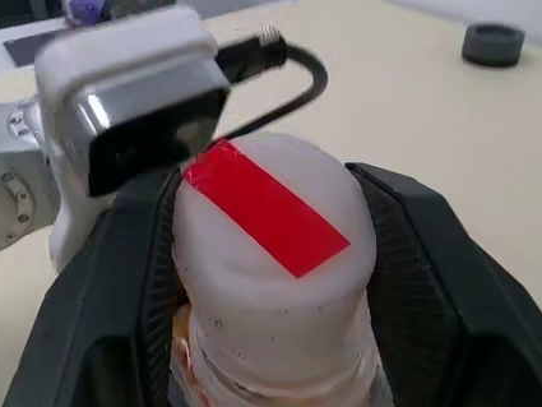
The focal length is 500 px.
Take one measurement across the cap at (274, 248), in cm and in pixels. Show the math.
Physical span ≈ 4.7 cm
Opposite edges: (274, 134), (274, 393)
Span in pixels = 393 − 134 = 259 px
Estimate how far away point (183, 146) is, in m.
0.14
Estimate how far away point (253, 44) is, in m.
0.16
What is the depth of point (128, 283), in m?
0.06
